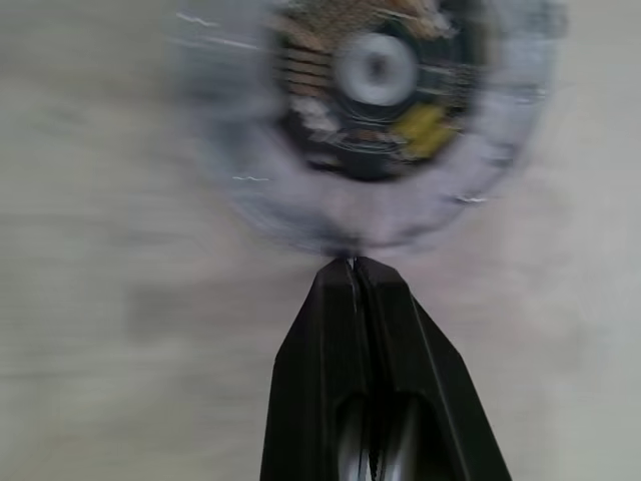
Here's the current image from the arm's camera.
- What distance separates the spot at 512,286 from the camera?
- 124 mm.
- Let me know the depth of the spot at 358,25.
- 94 mm.
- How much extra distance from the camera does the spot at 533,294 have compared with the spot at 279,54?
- 39 mm.
